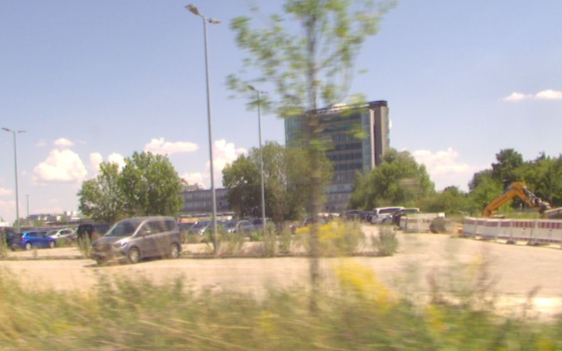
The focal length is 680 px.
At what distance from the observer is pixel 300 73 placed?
5811 millimetres

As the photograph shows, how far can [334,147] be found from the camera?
6.05 m

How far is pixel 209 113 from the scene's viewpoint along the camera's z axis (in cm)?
2984

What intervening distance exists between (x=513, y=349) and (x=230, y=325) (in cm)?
209

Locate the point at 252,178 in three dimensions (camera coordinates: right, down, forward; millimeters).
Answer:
(-2875, 292, 66480)

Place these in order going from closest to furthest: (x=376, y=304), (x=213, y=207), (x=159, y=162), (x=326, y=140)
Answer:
(x=376, y=304)
(x=326, y=140)
(x=213, y=207)
(x=159, y=162)

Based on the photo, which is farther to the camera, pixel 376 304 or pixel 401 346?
pixel 376 304

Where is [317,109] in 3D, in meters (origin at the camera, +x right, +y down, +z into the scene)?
(0.30, -0.54, 5.99)

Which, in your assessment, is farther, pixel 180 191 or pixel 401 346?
pixel 180 191

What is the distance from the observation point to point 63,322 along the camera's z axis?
22.1 ft

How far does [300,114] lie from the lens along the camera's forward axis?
5968 millimetres

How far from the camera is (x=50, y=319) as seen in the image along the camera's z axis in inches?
277

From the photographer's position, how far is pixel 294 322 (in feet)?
16.3

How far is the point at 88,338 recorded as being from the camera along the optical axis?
6256mm

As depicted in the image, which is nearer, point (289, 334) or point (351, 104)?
point (289, 334)

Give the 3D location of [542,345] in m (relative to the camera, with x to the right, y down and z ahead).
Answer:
(1.96, 1.23, 5.12)

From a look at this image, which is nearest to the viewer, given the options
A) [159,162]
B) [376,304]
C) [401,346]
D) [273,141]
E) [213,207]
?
[401,346]

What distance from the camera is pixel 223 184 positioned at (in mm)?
66154

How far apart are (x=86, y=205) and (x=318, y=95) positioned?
7141 centimetres

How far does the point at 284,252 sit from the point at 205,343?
24049 mm

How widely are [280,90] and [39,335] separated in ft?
10.4

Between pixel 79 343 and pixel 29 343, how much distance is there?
1.65 feet

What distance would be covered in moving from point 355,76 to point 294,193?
205 feet
